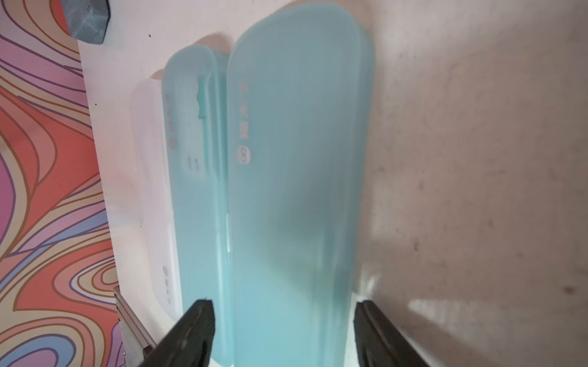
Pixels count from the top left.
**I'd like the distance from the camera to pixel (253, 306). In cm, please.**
14.2 cm, roughly.

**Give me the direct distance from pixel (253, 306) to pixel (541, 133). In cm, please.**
Roughly 15.1 cm in a straight line.

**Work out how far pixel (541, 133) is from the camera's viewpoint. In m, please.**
0.063 m from the camera.

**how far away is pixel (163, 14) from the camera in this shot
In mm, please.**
Depth: 185 mm.

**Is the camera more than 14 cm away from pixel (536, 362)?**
no

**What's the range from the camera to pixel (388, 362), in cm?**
About 7.4 cm.

